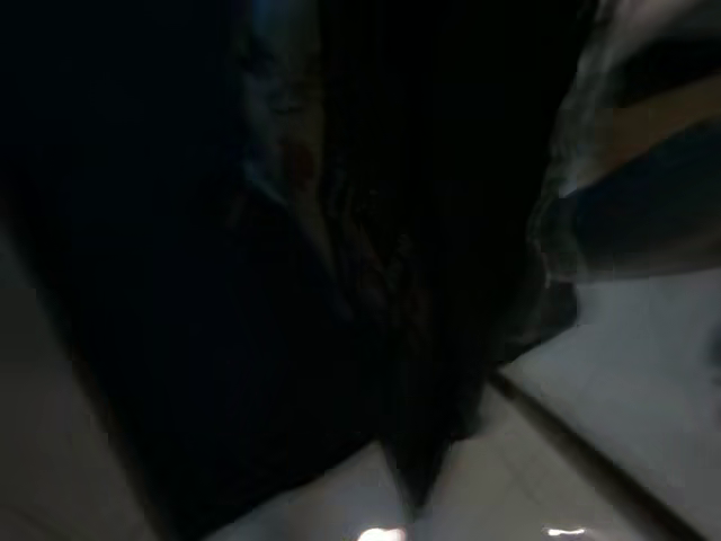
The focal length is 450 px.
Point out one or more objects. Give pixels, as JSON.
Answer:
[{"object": "packet", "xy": [613, 147]}]

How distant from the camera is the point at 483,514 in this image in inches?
36.38
